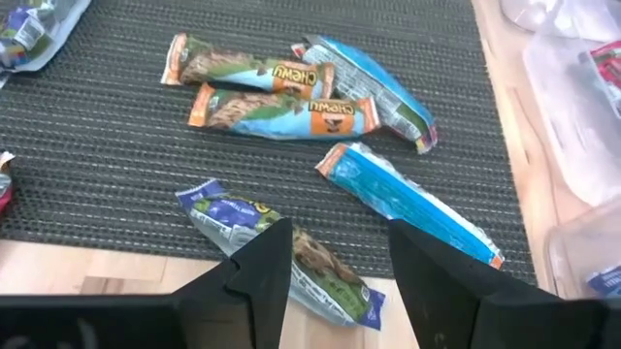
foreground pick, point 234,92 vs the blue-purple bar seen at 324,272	blue-purple bar seen at 324,272
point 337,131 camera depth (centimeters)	22.8
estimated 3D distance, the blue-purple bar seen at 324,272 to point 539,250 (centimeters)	16.5
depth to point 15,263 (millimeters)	183
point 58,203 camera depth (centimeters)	20.1
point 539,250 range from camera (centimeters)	22.5
